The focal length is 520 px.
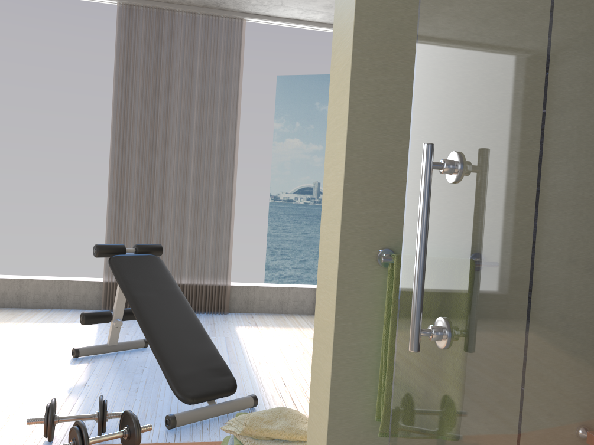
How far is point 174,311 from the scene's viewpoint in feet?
9.73

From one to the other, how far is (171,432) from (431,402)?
1892 mm

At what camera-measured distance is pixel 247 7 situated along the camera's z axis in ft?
15.1

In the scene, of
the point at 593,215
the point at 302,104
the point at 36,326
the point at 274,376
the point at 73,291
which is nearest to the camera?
the point at 593,215

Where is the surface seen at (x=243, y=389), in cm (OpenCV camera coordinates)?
(-30, 95, 296)

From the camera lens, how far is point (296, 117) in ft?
116

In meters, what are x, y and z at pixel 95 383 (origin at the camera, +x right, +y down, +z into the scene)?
(-1.12, 0.90, 2.92)

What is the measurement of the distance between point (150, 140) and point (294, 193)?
1220 inches

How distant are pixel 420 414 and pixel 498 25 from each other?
58 cm

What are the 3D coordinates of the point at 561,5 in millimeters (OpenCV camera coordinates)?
(276, -227, 546)

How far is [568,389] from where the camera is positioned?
506mm

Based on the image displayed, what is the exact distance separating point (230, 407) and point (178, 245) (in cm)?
242

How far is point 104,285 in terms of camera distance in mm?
4658

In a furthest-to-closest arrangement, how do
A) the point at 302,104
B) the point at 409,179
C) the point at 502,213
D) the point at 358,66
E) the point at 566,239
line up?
the point at 302,104, the point at 358,66, the point at 409,179, the point at 502,213, the point at 566,239

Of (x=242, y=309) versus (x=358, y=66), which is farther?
(x=242, y=309)

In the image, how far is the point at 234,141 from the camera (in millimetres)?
4847

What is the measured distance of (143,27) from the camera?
4612 millimetres

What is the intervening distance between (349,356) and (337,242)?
10.8 inches

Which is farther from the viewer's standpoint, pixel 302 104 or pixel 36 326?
pixel 302 104

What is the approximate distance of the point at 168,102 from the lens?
4.69 meters

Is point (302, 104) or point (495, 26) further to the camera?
point (302, 104)

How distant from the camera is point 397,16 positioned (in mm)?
1228

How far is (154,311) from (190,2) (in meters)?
2.93
